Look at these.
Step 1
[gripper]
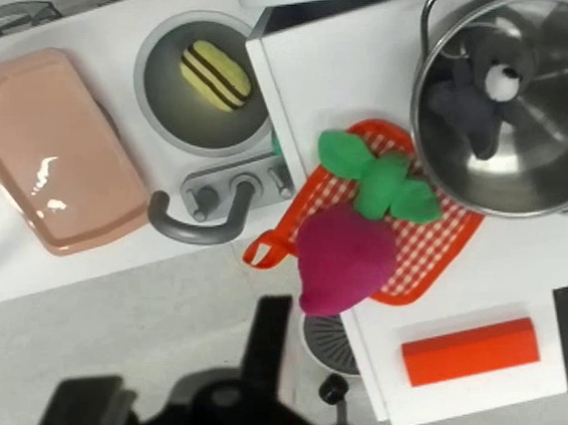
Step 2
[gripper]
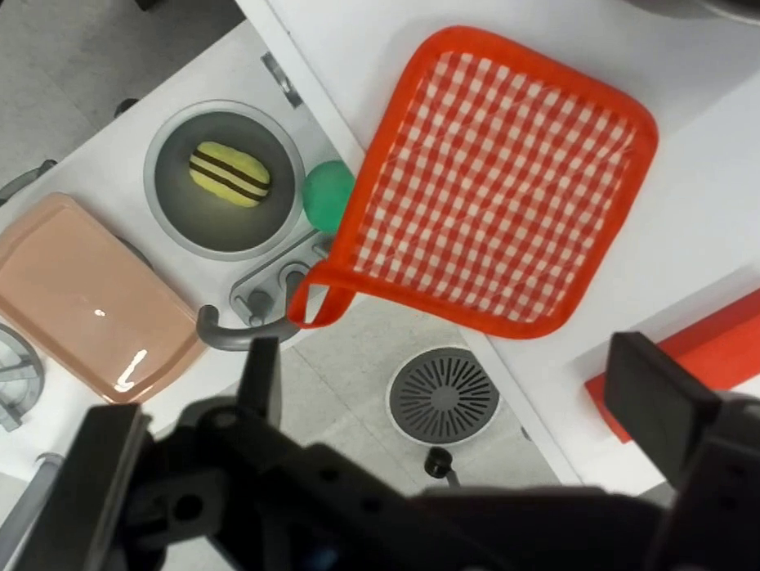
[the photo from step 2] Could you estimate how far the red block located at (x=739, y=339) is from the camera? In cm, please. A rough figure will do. 25
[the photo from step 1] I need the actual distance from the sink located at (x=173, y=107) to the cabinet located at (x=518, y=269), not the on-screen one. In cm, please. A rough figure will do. 49
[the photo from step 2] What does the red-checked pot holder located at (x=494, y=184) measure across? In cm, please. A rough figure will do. 10
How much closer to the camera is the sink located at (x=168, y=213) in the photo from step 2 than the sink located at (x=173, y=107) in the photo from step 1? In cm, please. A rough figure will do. 21
